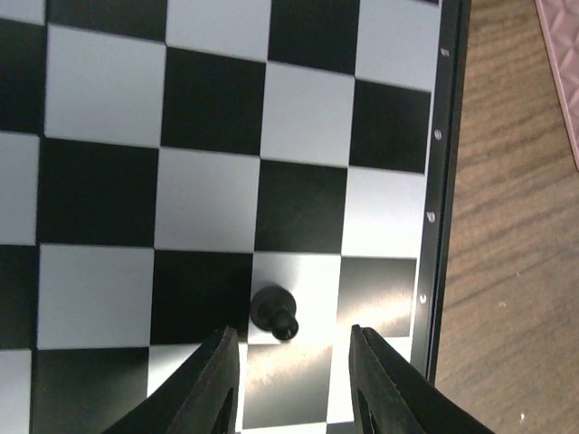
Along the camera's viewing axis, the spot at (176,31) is 0.109 meters out.
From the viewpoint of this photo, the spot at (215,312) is 0.118 meters away.
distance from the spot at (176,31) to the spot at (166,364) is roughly 0.106 meters
